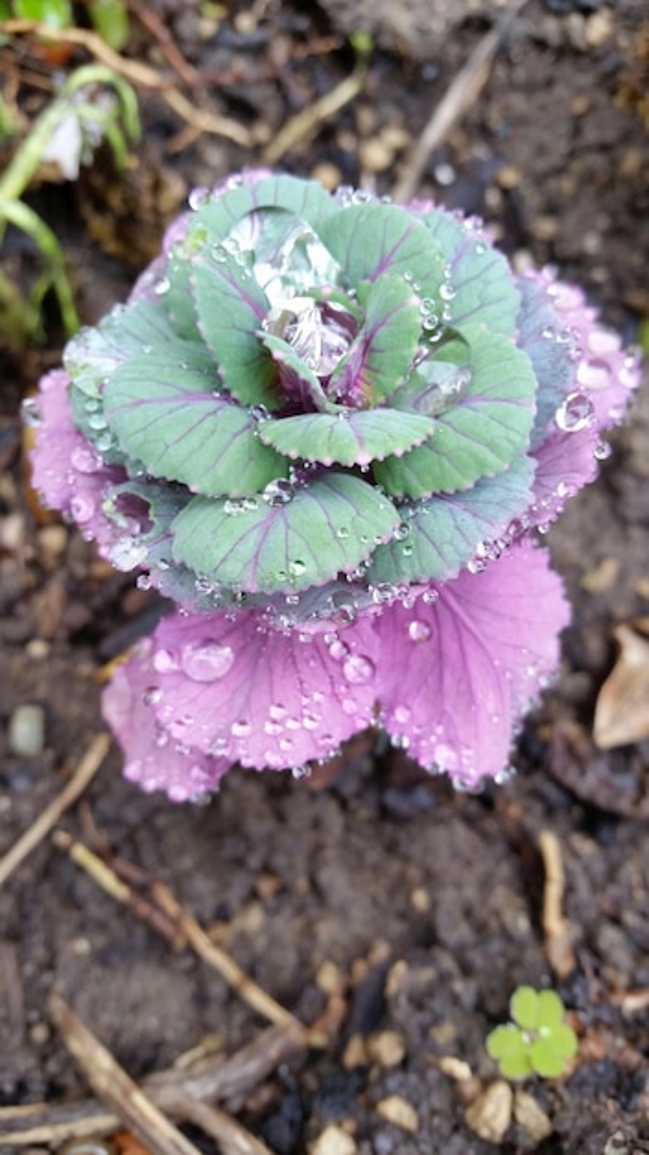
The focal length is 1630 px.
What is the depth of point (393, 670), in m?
0.382
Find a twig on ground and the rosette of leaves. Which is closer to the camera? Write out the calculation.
Twig on ground: pixel (177, 928), depth ~ 44.7 cm
Rosette of leaves: pixel (329, 478), depth ~ 34.5 cm
Comparison: 34.5 < 44.7
Closer: rosette of leaves
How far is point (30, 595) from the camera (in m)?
0.490
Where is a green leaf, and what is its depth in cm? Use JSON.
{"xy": [284, 535], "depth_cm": 33.0}
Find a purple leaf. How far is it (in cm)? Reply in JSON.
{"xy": [471, 663], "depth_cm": 38.2}
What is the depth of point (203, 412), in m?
0.343
